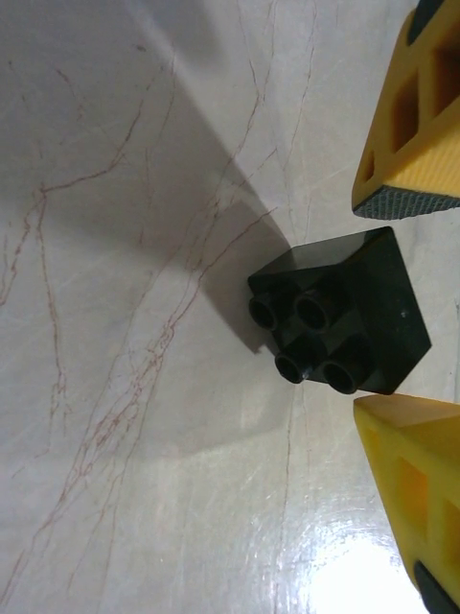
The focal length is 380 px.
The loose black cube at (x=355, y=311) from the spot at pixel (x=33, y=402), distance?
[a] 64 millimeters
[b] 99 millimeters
[a] 64 millimeters
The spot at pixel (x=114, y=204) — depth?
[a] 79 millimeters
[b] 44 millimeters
[a] 79 millimeters
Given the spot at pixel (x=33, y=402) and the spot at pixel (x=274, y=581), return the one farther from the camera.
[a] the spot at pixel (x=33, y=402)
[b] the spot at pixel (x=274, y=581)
[b] the spot at pixel (x=274, y=581)
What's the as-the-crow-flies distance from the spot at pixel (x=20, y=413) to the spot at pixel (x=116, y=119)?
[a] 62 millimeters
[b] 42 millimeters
[a] 62 millimeters
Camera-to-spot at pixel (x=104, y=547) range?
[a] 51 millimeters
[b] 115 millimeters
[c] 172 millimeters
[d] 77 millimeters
[d] 77 millimeters
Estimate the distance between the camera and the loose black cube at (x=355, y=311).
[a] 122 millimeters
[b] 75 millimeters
[b] 75 millimeters
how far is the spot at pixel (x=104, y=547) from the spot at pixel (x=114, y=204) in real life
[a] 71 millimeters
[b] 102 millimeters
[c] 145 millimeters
[a] 71 millimeters
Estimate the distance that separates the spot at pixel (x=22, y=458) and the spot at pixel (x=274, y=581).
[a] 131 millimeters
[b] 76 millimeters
[b] 76 millimeters
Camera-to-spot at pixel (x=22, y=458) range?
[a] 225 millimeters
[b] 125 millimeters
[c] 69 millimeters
[c] 69 millimeters
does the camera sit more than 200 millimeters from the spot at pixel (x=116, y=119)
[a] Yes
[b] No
[b] No
